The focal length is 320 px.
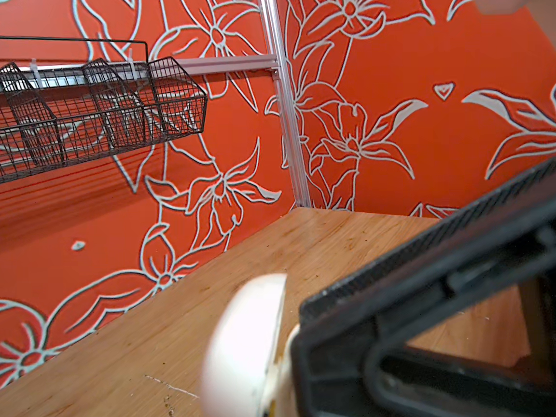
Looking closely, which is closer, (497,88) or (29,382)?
(29,382)

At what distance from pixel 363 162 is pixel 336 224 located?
0.190 m

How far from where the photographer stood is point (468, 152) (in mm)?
668

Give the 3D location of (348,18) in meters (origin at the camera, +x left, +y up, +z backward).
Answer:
(-0.170, 0.420, -0.748)

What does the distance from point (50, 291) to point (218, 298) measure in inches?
10.66

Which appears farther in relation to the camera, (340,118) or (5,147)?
(340,118)

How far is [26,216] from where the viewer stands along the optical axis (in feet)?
1.849

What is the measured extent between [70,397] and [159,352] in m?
0.112

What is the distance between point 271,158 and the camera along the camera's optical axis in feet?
3.083

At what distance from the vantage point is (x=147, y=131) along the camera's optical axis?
2.182ft

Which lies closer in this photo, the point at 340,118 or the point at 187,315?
the point at 187,315

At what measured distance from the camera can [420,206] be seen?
30.82 inches

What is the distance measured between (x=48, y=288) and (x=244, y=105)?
547mm

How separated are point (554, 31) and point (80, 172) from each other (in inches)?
26.52

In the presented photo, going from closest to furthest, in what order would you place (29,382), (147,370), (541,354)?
(541,354) → (147,370) → (29,382)

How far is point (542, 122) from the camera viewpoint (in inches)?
22.12

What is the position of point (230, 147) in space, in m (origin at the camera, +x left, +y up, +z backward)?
(0.112, 0.144, -0.837)

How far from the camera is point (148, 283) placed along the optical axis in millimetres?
706

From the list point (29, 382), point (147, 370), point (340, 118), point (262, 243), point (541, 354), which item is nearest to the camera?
point (541, 354)

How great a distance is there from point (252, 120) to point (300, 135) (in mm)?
162

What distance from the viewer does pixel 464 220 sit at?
6.8 cm

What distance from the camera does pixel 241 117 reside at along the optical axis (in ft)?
2.796

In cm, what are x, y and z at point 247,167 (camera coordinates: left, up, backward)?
(7.3, 10.2, -87.9)
